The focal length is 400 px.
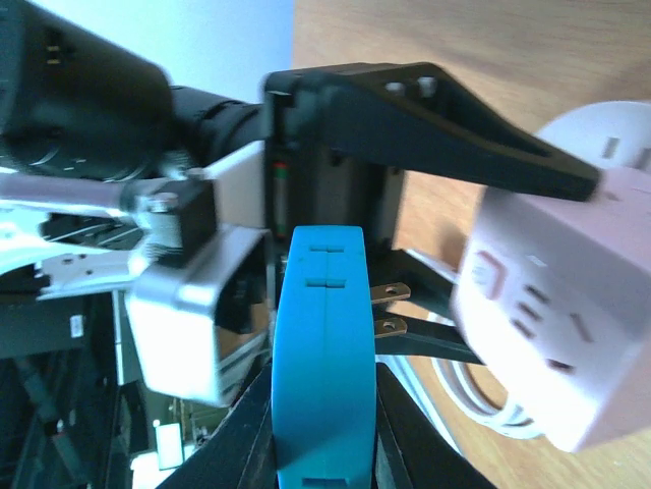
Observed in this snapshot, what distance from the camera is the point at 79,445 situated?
3.549m

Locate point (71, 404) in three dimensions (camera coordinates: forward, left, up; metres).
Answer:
(3.464, 2.197, -1.429)

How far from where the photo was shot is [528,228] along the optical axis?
0.109 meters

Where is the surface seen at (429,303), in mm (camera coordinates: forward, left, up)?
(169, -45, -26)

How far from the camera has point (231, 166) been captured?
128 mm

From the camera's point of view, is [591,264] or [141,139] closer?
[591,264]

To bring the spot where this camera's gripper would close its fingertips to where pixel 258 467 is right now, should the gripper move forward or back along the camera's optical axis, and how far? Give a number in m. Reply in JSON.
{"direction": "back", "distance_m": 0.031}

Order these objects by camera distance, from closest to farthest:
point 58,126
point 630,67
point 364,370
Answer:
point 364,370
point 58,126
point 630,67

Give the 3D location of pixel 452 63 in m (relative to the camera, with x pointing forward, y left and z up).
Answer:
(0.267, -0.087, 0.119)

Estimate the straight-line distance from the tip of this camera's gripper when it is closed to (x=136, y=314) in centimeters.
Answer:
4.9

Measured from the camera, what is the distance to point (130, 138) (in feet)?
0.520

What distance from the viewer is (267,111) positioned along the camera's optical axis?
131mm

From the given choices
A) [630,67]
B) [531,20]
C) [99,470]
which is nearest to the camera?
[630,67]

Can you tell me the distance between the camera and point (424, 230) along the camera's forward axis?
0.322 meters

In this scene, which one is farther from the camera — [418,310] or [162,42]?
[162,42]

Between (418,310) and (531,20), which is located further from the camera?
(418,310)

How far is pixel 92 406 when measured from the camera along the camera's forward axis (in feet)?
12.351

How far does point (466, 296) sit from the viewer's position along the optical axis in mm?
136

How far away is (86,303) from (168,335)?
108.5 cm

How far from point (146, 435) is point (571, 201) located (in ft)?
14.775

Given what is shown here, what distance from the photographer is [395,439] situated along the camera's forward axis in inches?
2.43

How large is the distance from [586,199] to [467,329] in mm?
56

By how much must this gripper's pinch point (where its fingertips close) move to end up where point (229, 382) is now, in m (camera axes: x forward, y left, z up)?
(0.017, 0.027, -0.006)

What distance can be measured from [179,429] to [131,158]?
329.7 centimetres

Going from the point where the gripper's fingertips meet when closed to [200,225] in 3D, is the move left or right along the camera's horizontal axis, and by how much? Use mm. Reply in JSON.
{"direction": "left", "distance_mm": 33}

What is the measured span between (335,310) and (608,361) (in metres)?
0.068

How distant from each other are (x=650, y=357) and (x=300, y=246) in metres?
0.080
